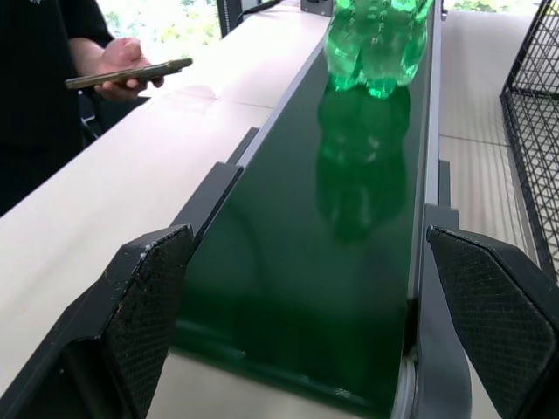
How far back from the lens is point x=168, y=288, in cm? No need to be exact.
approx. 8 centimeters
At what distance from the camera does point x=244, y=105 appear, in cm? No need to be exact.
approx. 35 centimeters
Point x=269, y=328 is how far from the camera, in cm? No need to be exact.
approx. 11 centimeters
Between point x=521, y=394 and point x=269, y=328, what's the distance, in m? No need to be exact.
approx. 0.07 meters
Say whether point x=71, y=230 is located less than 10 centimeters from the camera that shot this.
no
